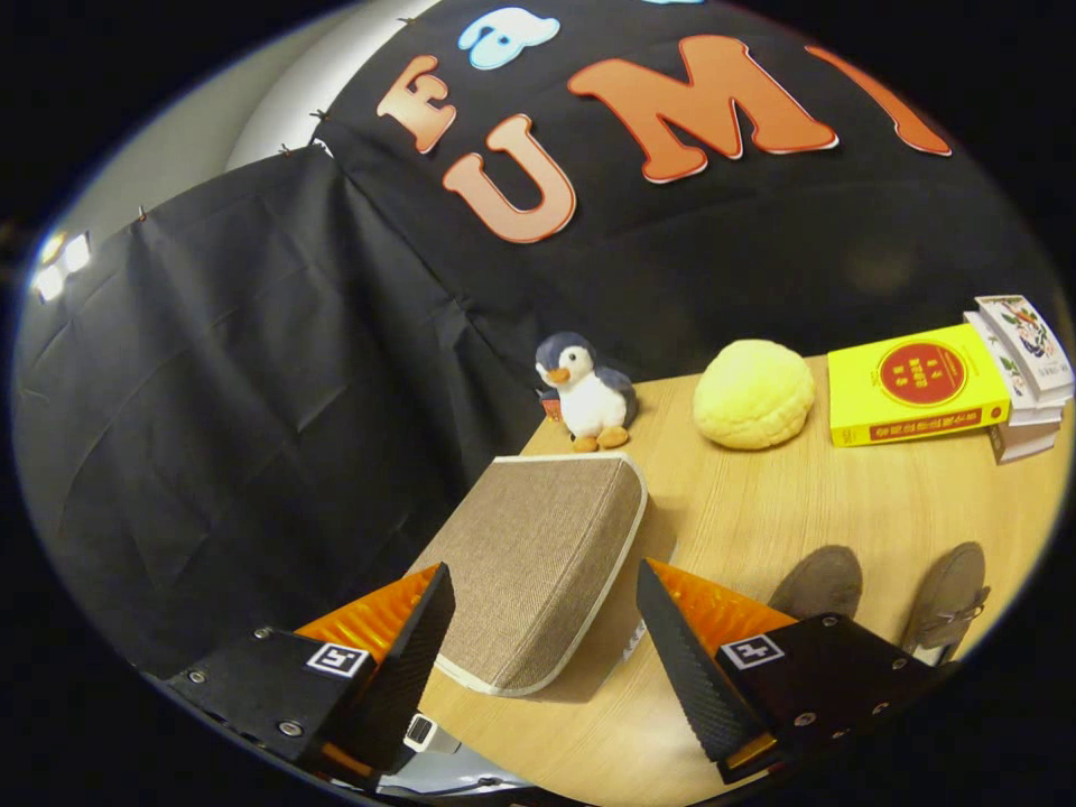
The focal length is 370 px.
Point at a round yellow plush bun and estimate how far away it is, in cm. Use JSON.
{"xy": [754, 385], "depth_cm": 42.0}
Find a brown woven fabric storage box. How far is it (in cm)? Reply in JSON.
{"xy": [530, 541], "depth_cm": 32.1}
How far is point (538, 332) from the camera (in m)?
1.02
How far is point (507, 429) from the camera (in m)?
1.17
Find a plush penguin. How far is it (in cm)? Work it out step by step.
Location: (595, 388)
Opposite edges: (559, 403), (622, 373)
Size in pixels = √((622 - 559)² + (403 - 373)²) = 70 px
Physical size ≈ 12.9 cm
Distance = focal length × physical size / size in pixels = 370 × 12.9 / 70 = 68.2 cm
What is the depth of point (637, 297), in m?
0.74
